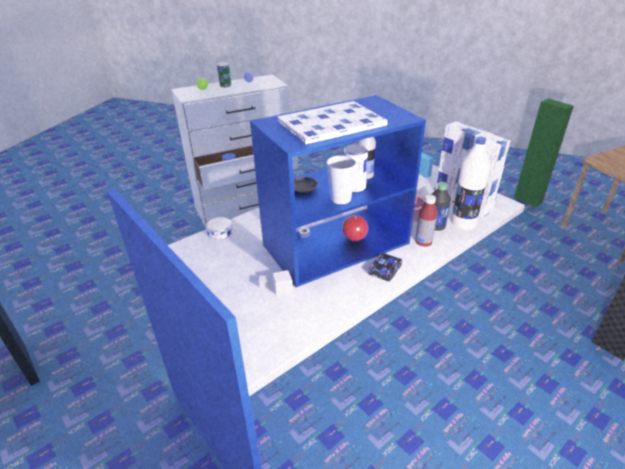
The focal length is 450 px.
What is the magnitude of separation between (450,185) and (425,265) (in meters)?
0.41

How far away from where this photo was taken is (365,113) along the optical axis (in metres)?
1.22

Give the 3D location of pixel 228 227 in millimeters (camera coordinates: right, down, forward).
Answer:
(-274, -23, 1490)

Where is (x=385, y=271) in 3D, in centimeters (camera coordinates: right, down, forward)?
(21.2, 10.7, 130.6)

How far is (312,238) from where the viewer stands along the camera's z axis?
57.84 inches

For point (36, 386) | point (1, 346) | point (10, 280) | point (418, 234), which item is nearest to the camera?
point (418, 234)

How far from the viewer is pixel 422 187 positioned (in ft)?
5.35

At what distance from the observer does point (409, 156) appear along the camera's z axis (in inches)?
51.19

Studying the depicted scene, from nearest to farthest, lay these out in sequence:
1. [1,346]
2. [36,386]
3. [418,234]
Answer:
[418,234]
[36,386]
[1,346]

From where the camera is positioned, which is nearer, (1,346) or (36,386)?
(36,386)

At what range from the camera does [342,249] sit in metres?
1.42

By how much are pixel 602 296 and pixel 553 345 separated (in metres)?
0.49

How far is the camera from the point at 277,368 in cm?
107.4

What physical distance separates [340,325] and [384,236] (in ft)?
1.33

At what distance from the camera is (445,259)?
54.89 inches

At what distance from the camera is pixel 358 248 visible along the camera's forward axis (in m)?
1.42

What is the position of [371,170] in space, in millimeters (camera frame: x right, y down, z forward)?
(178, -192, 1359)

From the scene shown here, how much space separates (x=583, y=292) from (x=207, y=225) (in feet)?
6.24

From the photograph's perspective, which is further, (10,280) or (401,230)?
(10,280)

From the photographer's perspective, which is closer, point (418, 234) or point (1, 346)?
point (418, 234)

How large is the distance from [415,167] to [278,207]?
1.348 feet

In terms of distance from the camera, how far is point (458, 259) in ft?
8.14

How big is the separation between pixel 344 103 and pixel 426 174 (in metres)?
0.64
